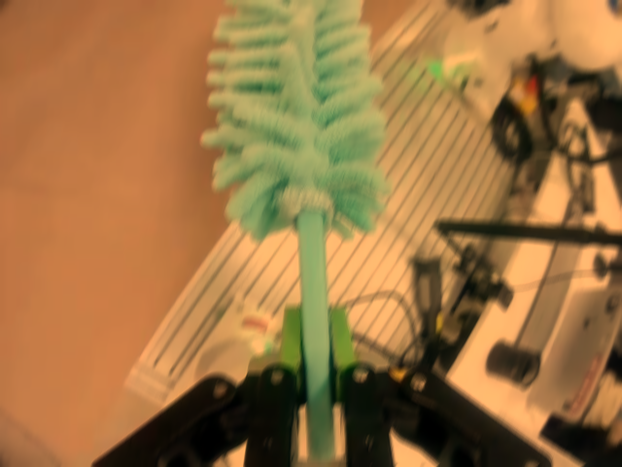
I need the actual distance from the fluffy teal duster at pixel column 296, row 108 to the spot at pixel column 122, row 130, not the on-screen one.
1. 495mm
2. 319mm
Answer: 2
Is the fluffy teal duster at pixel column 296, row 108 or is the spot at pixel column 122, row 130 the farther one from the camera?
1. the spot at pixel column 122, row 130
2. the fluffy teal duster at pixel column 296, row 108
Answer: 1
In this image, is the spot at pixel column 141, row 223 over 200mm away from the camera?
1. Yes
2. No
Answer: 1
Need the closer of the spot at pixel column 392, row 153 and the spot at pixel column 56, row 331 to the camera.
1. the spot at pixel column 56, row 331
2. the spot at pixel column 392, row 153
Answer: 1
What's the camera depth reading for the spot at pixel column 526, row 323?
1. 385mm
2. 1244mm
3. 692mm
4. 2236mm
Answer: 3
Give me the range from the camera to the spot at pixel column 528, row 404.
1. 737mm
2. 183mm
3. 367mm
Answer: 1
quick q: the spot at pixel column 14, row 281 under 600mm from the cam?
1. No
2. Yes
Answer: 2
